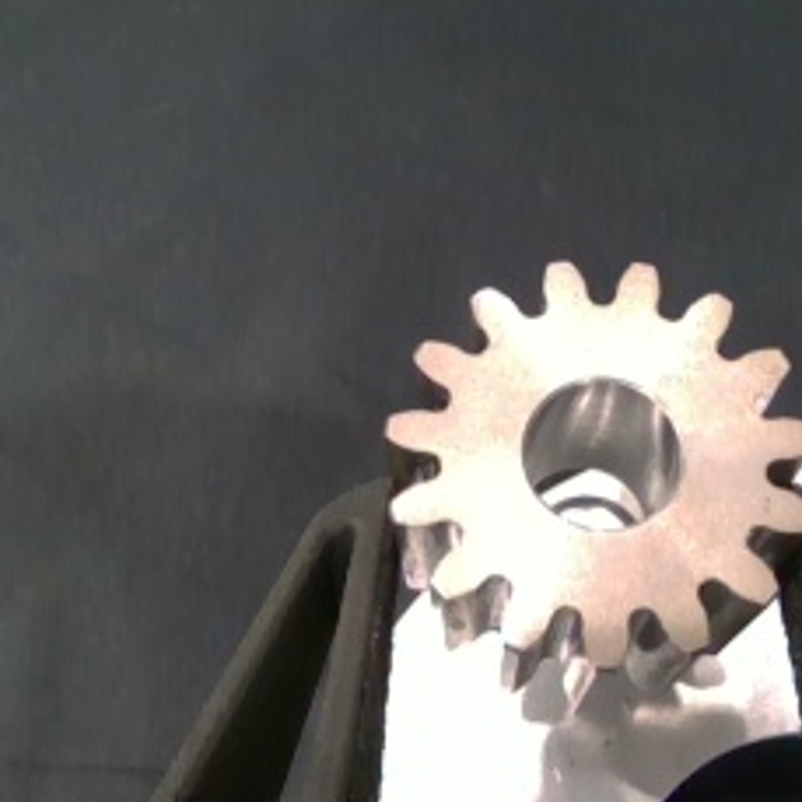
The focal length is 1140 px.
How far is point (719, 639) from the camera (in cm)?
11.2
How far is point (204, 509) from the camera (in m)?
0.171
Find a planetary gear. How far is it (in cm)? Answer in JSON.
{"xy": [541, 569], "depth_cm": 10.2}
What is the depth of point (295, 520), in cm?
17.0
